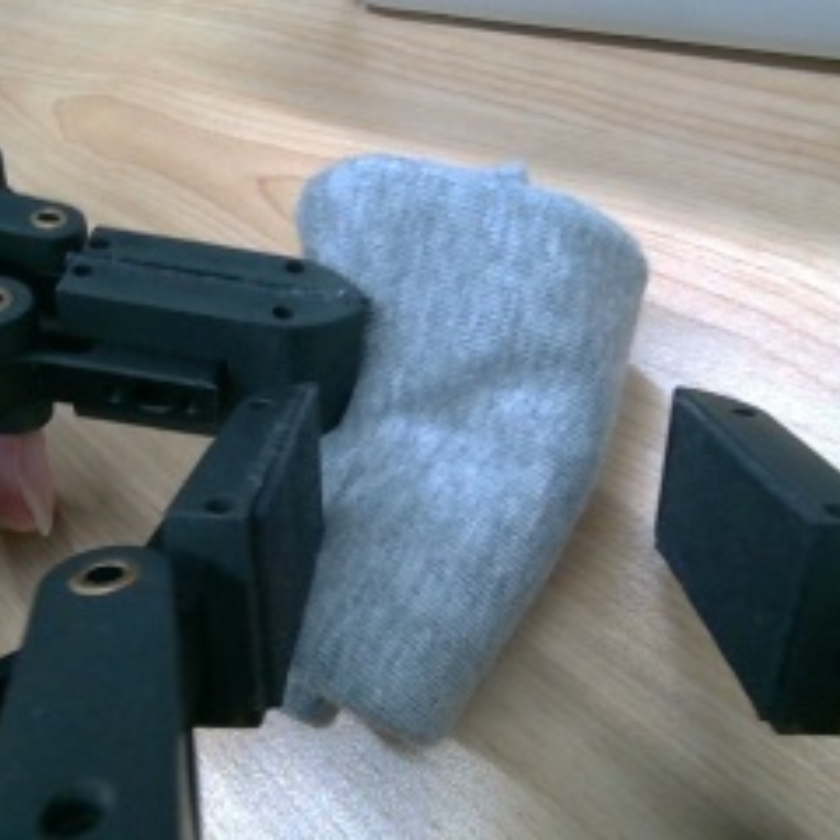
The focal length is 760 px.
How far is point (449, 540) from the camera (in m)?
0.098
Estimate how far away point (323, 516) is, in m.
0.098
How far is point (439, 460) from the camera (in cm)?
10.4
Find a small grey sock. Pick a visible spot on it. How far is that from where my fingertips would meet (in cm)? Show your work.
Where the fingertips would meet: at (489, 464), depth ≈ 11.2 cm
Small grey sock: at (498, 274), depth ≈ 10.1 cm
Forward = object depth - fingertip depth = 10.1 - 11.2 = -1.1 cm
Right of the fingertips ≈ 0.0 cm
Down from the fingertips ≈ -2.6 cm
Total distance = √(forward² + right² + down²) = √((-1.1)² + 0.0² + (-2.6)²) = 2.8 cm
